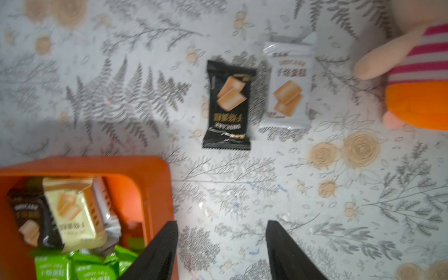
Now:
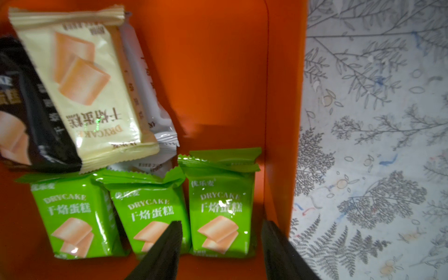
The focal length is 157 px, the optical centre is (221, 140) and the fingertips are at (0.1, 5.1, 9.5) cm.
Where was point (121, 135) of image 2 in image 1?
[85, 234]
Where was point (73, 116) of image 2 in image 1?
[62, 225]
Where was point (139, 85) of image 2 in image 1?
[99, 207]
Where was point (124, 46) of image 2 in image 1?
[93, 191]
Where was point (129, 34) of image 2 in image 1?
[97, 182]
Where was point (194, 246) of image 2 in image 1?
out of view
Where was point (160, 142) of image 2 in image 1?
[109, 233]
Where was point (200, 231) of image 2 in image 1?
out of view
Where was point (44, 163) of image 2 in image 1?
[44, 246]
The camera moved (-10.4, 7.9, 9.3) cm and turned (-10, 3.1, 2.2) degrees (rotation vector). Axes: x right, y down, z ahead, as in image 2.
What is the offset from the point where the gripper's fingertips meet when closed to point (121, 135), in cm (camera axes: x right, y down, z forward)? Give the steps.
Same point in image 1: (85, 234)
Lens distortion: small, but non-square pixels can throw off triangulation
Depth ≈ 9.6 cm
Right of the camera = (x - centre x) × depth / focal length = (121 - 221) × 9.6 / 157 = -6.1 cm
Down from the camera = (y - centre y) × depth / focal length = (135 - 140) × 9.6 / 157 = -0.3 cm
Offset = (right, down, depth) - fingertips = (-6.1, -0.3, 9.6) - (0.1, 5.1, 9.5) = (-6.2, -5.4, 0.1) cm
Would closing now pinch that exact spot? no
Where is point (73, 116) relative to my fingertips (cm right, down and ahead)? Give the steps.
Same point in image 1: (62, 225)
Lens distortion: small, but non-square pixels can throw off triangulation
Depth ≈ 9.1 cm
Right of the camera = (x - centre x) × depth / focal length = (73 - 221) × 9.1 / 157 = -8.6 cm
Down from the camera = (y - centre y) × depth / focal length = (116 - 140) × 9.1 / 157 = -1.4 cm
Offset = (right, down, depth) - fingertips = (-8.6, -1.4, 9.1) - (0.1, 5.1, 9.5) = (-8.7, -6.5, -0.4) cm
Would closing now pinch that exact spot? no
